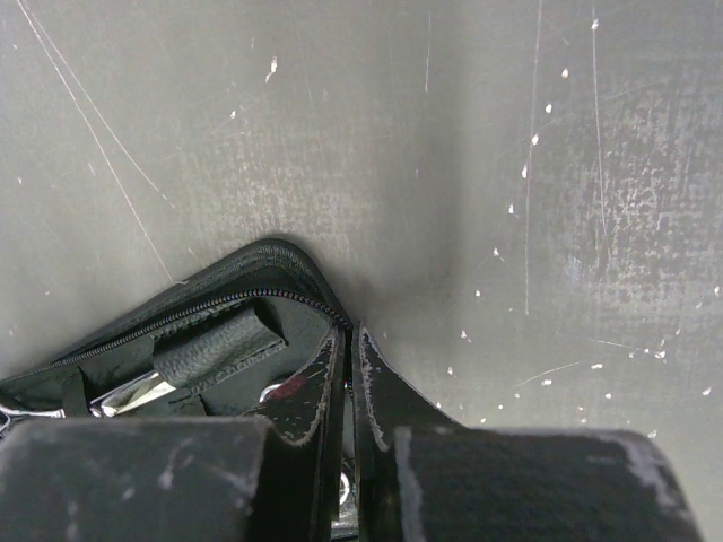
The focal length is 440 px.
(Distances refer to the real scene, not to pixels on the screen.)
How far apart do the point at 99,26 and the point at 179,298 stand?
94 mm

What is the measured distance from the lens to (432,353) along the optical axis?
0.492 feet

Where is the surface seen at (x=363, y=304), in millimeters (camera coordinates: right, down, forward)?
(1, 10, 150)

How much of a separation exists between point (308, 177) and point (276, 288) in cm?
3.8

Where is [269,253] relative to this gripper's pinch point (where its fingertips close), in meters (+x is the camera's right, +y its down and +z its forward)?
(-0.028, -0.027, 0.002)

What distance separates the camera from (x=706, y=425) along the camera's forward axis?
133 mm

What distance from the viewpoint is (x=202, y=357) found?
0.163 metres

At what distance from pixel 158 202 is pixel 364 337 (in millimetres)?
90

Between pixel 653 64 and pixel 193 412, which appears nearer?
pixel 653 64

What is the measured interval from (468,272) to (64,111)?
15.0cm

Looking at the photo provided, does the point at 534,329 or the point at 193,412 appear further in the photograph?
the point at 193,412

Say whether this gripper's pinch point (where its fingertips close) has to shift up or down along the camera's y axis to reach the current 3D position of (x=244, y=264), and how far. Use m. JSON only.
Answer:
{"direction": "up", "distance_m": 0.024}

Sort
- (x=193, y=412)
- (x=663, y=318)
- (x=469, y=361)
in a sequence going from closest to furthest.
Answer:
(x=663, y=318), (x=469, y=361), (x=193, y=412)

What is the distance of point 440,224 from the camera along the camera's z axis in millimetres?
133

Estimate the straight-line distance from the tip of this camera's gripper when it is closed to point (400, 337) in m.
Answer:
0.017

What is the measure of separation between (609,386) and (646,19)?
101 millimetres

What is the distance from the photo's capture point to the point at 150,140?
150 millimetres

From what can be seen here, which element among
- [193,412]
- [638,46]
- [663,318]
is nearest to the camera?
[638,46]

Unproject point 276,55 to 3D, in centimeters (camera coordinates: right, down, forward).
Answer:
(-2.5, -6.4, 12.8)

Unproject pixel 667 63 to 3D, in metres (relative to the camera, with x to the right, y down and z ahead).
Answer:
(0.073, -0.050, 0.104)

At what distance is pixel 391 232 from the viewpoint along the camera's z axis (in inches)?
5.44

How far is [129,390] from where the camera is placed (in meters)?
0.185

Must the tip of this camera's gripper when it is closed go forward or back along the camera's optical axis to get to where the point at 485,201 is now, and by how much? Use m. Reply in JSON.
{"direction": "back", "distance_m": 0.022}

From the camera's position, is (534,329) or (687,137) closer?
(687,137)

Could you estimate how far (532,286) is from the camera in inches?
5.21

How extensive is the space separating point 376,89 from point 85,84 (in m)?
0.102

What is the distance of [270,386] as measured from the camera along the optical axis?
168 millimetres
